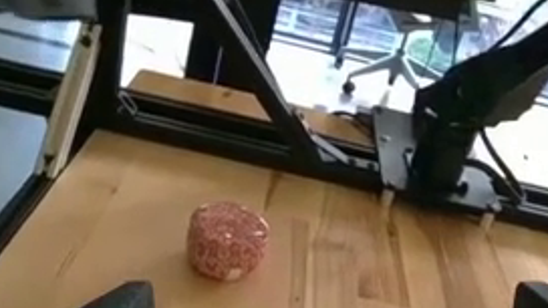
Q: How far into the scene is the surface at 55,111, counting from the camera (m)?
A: 0.601m.
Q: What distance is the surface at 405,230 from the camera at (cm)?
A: 63.4cm.
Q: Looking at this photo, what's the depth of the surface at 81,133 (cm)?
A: 65.8cm.
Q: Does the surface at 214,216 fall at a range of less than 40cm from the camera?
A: Nope.
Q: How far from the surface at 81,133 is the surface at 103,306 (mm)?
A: 590mm.
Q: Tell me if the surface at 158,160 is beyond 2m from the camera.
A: Nope.
